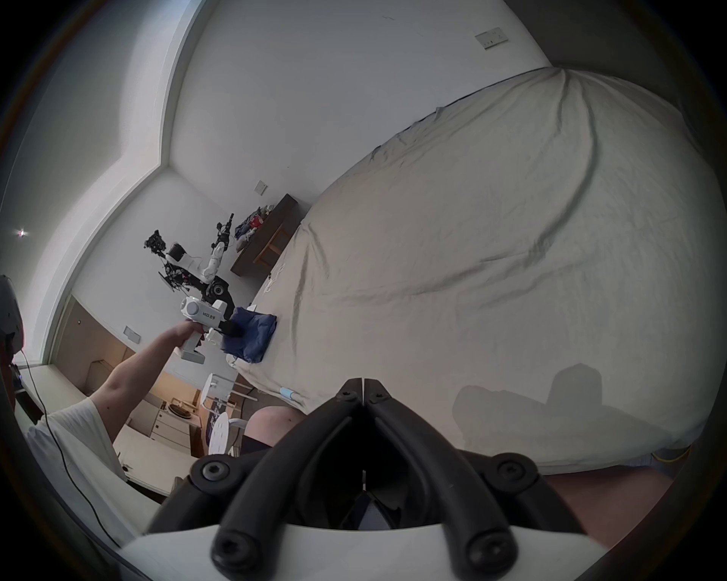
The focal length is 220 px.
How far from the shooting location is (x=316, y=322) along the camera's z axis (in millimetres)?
467

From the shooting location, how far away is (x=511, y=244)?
22.2 cm

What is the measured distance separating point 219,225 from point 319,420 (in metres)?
1.933

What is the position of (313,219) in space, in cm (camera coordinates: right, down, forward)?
(-29.5, -42.1, 119.7)

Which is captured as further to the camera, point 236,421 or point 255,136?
point 255,136

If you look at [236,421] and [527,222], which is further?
[236,421]

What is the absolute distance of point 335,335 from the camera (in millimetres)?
386

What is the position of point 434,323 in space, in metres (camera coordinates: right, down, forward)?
(0.086, 0.039, 0.248)

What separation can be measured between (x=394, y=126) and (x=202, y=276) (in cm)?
167.0

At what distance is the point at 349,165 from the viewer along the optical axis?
1.420 metres

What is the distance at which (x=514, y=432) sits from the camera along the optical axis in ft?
0.399

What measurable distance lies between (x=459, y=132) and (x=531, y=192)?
463 millimetres

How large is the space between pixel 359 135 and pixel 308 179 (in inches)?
23.85

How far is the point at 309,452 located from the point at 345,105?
61.94 inches

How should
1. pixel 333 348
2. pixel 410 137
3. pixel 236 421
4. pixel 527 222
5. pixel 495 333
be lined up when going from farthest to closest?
pixel 410 137, pixel 236 421, pixel 333 348, pixel 527 222, pixel 495 333

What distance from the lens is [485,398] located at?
158 mm

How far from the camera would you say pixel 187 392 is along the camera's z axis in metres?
3.296

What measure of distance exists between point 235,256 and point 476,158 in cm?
251.0

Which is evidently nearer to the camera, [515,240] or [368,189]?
[515,240]

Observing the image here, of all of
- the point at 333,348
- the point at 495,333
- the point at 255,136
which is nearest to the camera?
the point at 495,333

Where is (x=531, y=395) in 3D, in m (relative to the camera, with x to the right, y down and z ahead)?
(0.140, 0.088, 0.130)

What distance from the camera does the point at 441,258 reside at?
30.1cm

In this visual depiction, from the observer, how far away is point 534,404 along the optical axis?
124 mm
